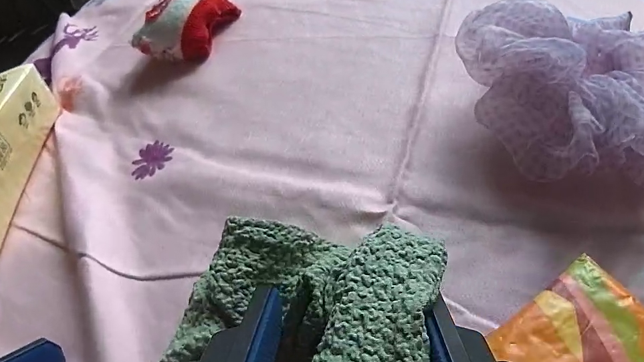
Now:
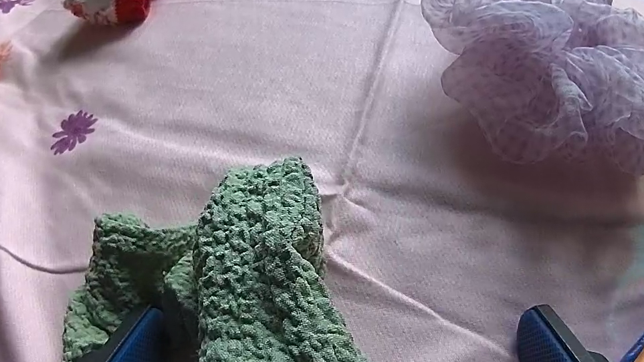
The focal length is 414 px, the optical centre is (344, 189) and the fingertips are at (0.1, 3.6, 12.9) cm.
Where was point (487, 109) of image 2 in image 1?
[512, 136]
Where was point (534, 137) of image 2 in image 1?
[553, 159]
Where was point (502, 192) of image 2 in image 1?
[527, 206]
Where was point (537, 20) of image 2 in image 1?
[554, 54]
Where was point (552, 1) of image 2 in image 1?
[570, 32]
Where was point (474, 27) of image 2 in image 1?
[499, 63]
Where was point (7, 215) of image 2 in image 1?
[95, 231]
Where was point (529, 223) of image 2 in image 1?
[551, 233]
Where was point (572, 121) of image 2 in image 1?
[583, 144]
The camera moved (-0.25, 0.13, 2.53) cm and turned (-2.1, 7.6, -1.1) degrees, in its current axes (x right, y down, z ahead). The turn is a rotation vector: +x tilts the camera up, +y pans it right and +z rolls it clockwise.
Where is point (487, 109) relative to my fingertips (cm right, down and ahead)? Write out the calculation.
Match in image 1: (512, 136)
Lens distortion: too large to triangulate
Depth by eye ≈ 12.8 cm
Right of the camera ≈ 4.7 cm
Down from the camera ≈ -2.6 cm
Offset = (right, down, depth) - fingertips = (4.7, -2.6, 12.8) - (0.1, 3.6, 12.9) = (4.6, -6.2, -0.1) cm
If I closed now, would that point be between the fingertips? no
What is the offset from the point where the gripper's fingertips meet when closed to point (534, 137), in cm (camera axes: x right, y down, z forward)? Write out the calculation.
Match in image 1: (553, 159)
Lens distortion: too large to triangulate
Depth by eye ≈ 12.2 cm
Right of the camera ≈ 6.1 cm
Down from the camera ≈ -1.7 cm
Offset = (right, down, depth) - fingertips = (6.1, -1.7, 12.2) - (0.1, 3.6, 12.9) = (6.0, -5.3, -0.7) cm
If I closed now, would that point be between the fingertips? no
